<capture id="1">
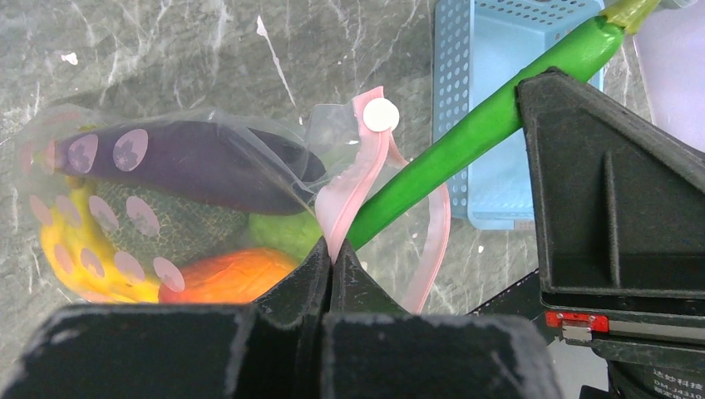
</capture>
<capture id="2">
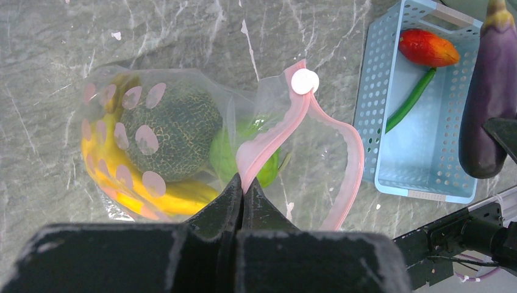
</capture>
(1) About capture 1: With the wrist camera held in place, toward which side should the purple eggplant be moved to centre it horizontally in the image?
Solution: right
